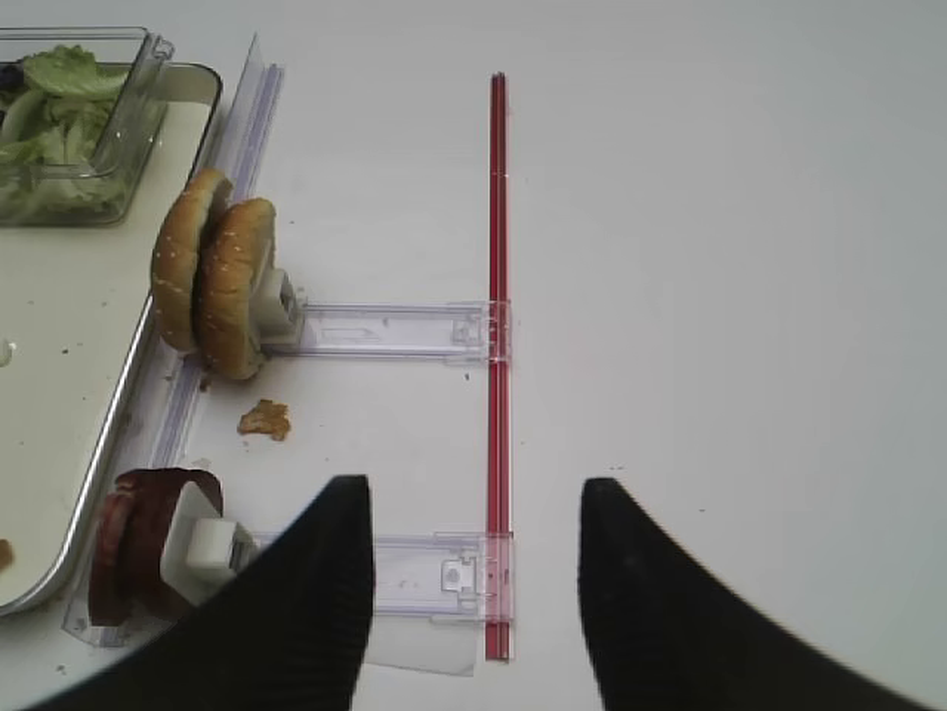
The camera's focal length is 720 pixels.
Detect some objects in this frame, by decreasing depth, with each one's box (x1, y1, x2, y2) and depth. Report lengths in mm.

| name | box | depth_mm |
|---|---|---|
| green lettuce | [22, 46, 127, 101] | 476 |
| green lettuce | [43, 98, 114, 130] | 468 |
| clear plastic container | [0, 28, 173, 227] | 465 |
| green lettuce | [0, 89, 44, 145] | 461 |
| green lettuce | [0, 139, 44, 164] | 446 |
| metal tray | [0, 64, 222, 616] | 407 |
| clear plastic rail | [265, 302, 509, 364] | 401 |
| brown food crumb | [238, 398, 291, 441] | 369 |
| brown food crumb | [0, 539, 13, 570] | 327 |
| clear plastic rail | [62, 533, 513, 647] | 325 |
| red strip | [485, 74, 510, 661] | 311 |

